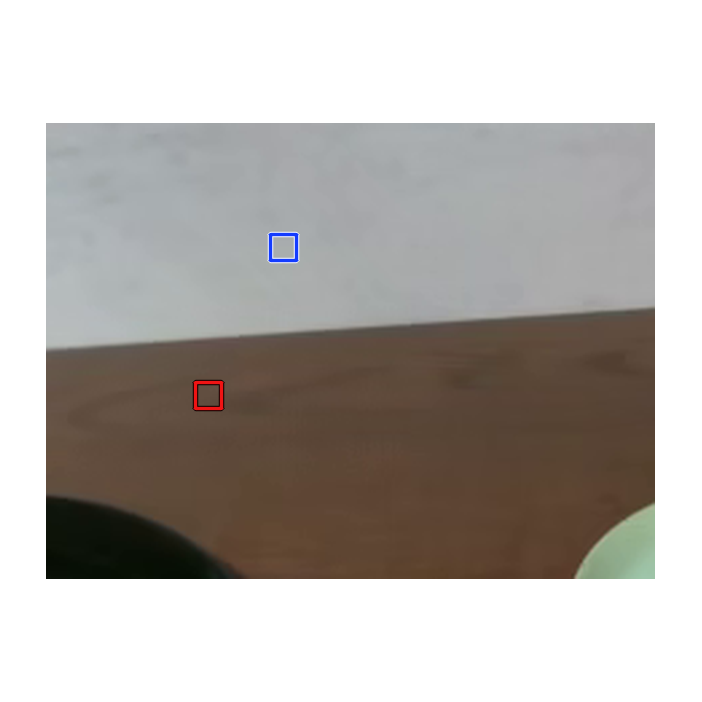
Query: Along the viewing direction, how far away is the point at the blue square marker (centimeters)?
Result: ~60.5 cm.
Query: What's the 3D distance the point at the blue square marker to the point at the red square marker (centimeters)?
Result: ~12.0 cm.
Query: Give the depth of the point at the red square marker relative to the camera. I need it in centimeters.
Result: ~55.1 cm.
